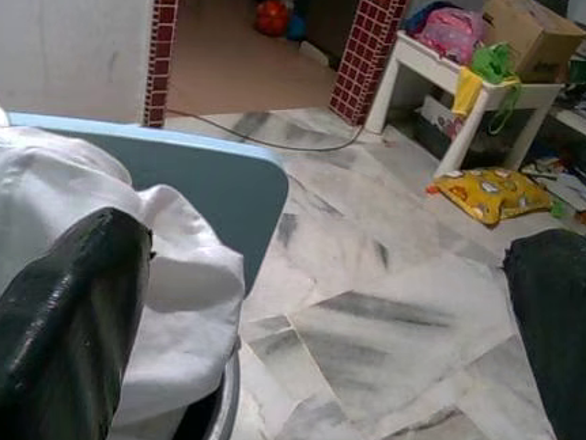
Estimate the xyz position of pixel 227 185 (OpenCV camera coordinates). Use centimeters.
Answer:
(-6.2, -3.2, 52.1)

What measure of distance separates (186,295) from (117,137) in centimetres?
22.1

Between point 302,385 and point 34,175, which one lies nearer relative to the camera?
point 34,175

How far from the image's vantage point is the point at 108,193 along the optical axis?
0.228m

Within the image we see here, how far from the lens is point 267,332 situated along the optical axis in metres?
1.147

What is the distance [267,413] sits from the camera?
0.990 m

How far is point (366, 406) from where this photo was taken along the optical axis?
1.053 metres

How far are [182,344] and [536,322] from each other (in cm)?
22.9

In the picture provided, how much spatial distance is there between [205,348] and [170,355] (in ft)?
0.081

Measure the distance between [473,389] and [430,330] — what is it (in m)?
0.163

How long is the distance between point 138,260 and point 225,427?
10.91 inches

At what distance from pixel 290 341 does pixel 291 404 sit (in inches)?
5.96

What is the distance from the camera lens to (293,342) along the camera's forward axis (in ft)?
3.740

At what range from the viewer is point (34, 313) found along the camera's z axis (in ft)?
0.213

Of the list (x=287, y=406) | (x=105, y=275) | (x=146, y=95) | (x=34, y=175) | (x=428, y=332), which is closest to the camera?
(x=105, y=275)

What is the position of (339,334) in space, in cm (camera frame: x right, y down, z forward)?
(9.8, 24.9, 118.9)

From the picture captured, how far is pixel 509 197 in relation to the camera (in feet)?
5.708

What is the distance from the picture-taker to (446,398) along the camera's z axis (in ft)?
3.661

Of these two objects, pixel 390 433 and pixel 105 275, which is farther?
pixel 390 433

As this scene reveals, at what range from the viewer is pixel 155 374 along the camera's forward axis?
262mm

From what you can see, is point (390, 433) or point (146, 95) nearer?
point (390, 433)

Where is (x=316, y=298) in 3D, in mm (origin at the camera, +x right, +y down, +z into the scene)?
(51, 180, 1262)

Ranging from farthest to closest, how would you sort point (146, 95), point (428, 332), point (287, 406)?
point (146, 95) > point (428, 332) > point (287, 406)
